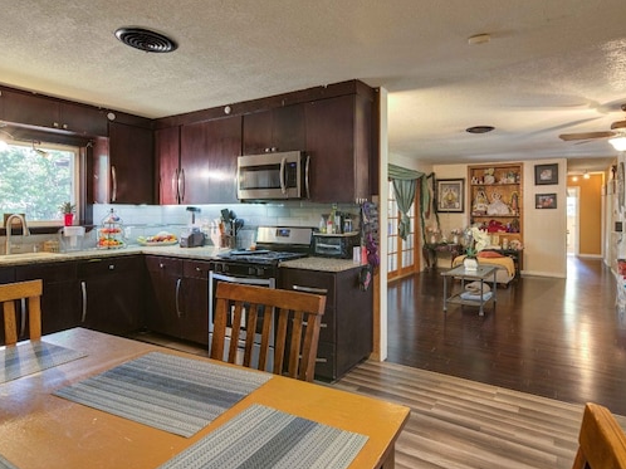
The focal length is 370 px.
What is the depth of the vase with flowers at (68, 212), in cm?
366.6
